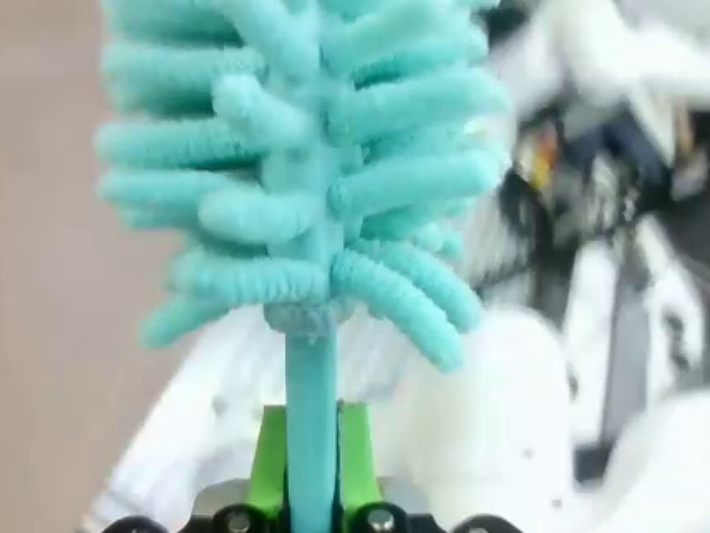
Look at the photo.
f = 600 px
Is point (x=156, y=42) nearer the camera than point (x=60, y=201) is? True or false? Answer: True.
Could you check if point (x=549, y=306) is closer to the camera than 2000 millimetres? True or false? Answer: True.
How far off is point (x=67, y=400) from whoever took this picture, in millimeters? Answer: 422
Distance of point (x=206, y=105) from the lens, in millimeters? Answer: 97
i need the depth for point (x=116, y=374)
Measure in millimeters. Answer: 457
In this picture, how far from the camera is point (x=179, y=163), in millimeters? Answer: 97
